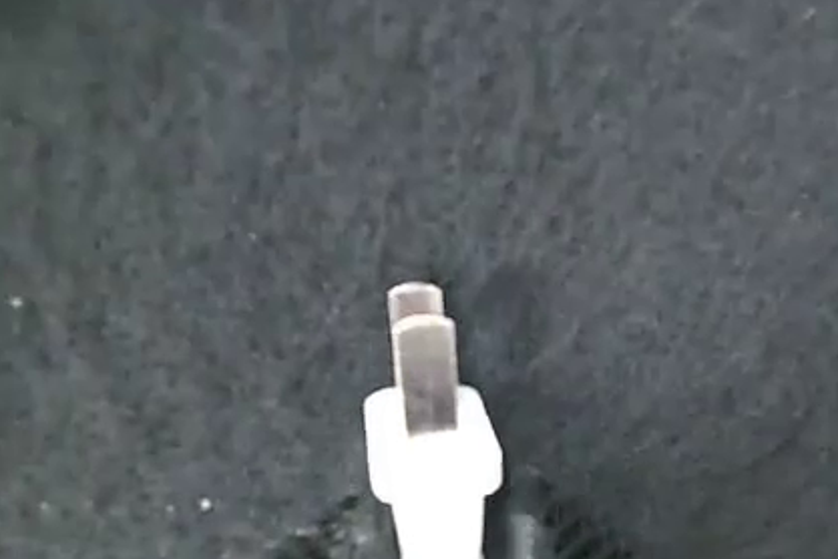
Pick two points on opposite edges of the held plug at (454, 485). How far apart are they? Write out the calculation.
True size ≈ 1.4 cm
Endpoints: (389, 505), (502, 471)
Apparent size = √((502 - 389)² + (505 - 471)²) = 118 px
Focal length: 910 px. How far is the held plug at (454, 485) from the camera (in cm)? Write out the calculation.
Distance = focal length × true size / apparent size = 910 × 1.4 / 118 = 10.8 cm
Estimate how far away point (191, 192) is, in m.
0.109
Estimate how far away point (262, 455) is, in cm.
11.9
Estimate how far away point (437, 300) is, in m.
0.106
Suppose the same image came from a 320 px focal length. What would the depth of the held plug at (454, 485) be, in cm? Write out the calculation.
Distance = focal length × true size / apparent size = 320 × 1.4 / 118 = 3.8 cm
